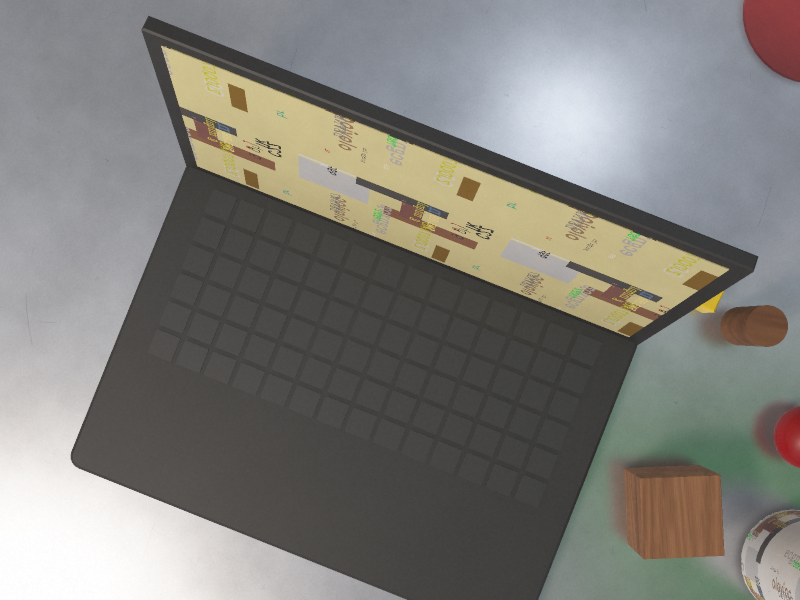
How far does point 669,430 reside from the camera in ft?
2.312

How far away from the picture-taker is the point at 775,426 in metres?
0.690

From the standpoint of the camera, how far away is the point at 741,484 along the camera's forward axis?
704 millimetres

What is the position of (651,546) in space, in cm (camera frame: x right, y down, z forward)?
(14.9, 14.6, 65.5)

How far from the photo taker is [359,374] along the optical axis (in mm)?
694

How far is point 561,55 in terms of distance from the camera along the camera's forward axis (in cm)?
71.1

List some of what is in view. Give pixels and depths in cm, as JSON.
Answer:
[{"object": "cylinder", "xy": [754, 326], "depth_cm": 65.3}, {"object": "cube", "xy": [674, 511], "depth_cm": 65.5}]

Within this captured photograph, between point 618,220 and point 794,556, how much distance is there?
0.791 feet

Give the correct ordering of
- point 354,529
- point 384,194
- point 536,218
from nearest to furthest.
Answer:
point 536,218 < point 384,194 < point 354,529

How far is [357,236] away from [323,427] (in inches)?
4.80

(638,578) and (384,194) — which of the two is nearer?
(384,194)

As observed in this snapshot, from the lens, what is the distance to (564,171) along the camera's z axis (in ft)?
2.326

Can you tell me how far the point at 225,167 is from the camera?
669 millimetres

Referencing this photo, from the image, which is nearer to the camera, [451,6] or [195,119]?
[195,119]

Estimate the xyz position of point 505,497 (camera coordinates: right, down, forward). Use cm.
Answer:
(6.6, 12.4, 69.2)

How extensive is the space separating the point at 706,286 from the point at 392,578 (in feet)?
0.907

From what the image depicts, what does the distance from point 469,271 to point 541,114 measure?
11.6 cm

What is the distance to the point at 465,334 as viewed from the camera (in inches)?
27.29
